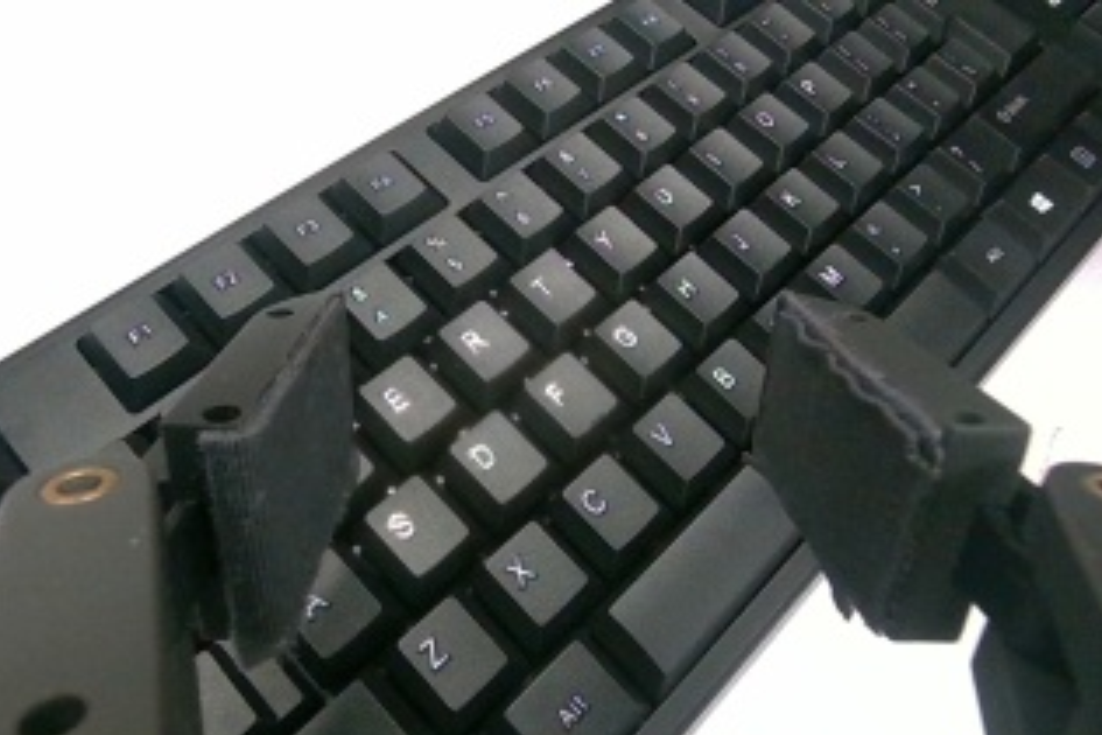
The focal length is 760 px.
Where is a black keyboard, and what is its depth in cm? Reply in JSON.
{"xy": [886, 155], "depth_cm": 18.0}
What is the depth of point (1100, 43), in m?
0.213
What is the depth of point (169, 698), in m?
0.054
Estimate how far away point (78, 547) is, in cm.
6.7
